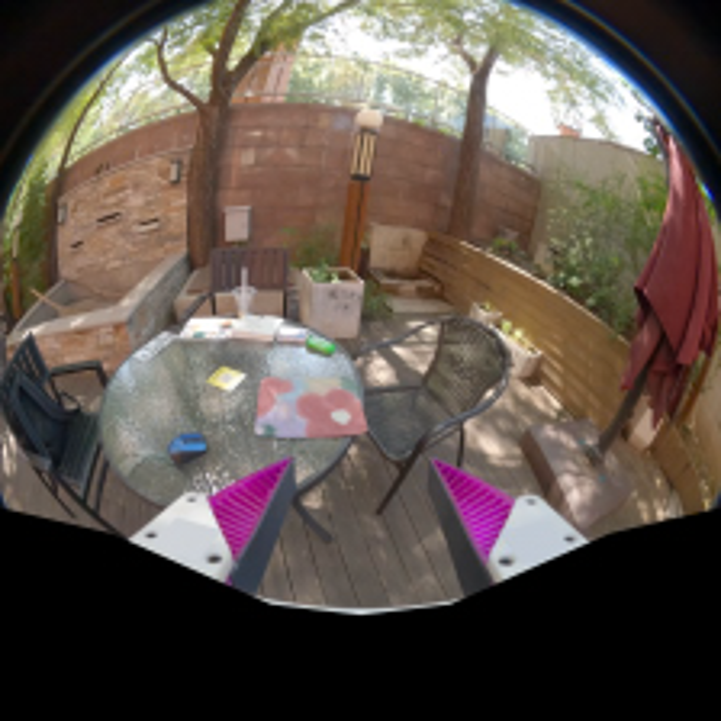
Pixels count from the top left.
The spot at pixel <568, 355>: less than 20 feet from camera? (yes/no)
yes

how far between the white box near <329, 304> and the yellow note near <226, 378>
5.1 feet

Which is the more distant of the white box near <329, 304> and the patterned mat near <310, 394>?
the white box

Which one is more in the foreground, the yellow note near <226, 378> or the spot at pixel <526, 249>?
the yellow note near <226, 378>

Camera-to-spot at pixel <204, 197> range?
8.2 feet

